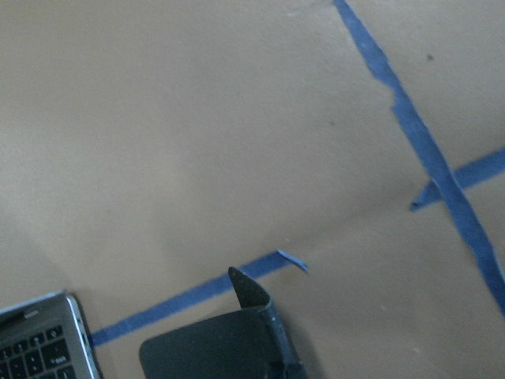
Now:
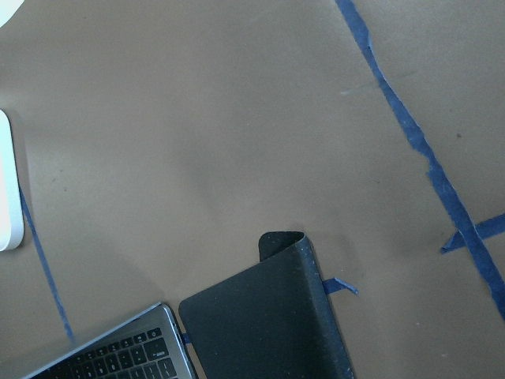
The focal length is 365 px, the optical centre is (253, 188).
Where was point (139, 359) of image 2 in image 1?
[34, 368]
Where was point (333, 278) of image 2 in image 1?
[276, 250]
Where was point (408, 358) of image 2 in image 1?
[370, 353]
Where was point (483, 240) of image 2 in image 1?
[464, 191]
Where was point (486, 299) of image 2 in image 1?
[469, 269]
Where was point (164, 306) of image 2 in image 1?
[68, 297]
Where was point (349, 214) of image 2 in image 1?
[296, 166]
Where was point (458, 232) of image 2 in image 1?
[432, 182]
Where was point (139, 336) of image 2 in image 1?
[36, 337]
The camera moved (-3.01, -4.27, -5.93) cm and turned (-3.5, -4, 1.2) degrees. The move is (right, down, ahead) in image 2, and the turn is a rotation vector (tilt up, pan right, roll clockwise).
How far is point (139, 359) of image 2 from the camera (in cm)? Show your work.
In image 1: (34, 368)
Lens distortion: small
Corrected for the turn = (34, 368) rotated by (3.5, 4, -1.2) degrees = (76, 339)
Shift in x = 76 - 139 = -63 px
Pixels from centre = 76 - 253 = -177 px
Depth = (focal length * move right - pixels from centre * move ahead) / shift = (365 * (-3.01) - (-177) * (-5.93)) / (-63) = (-1098.65 - 1049.61) / (-63) = -2148.26 / (-63) = 34.1 cm
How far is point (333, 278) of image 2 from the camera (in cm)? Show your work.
In image 1: (276, 250)
Lens distortion: small
Corrected for the turn = (276, 250) rotated by (3.5, 4, -1.2) degrees = (303, 227)
Shift in y = 227 - 278 = -51 px
Pixels from centre = 227 - 188 = 39 px
Depth = (focal length * move down - pixels from centre * move ahead) / shift = (365 * (-4.27) - 39 * (-5.93)) / (-51) = (-1558.55 - (-231.27)) / (-51) = -1327.28 / (-51) = 26.0 cm
